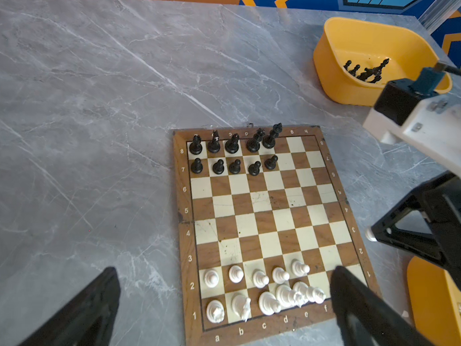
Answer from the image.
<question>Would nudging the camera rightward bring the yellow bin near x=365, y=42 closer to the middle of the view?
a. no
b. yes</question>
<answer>b</answer>
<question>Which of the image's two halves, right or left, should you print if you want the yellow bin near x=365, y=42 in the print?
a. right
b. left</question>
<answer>a</answer>
